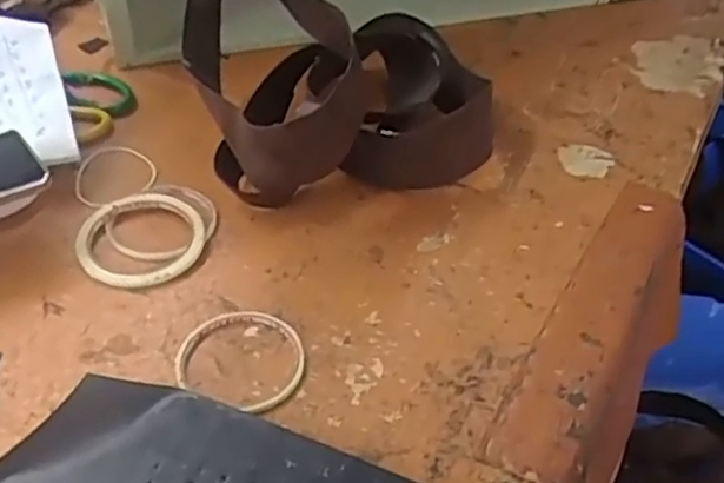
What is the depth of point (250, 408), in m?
0.52
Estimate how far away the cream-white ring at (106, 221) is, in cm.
59.7
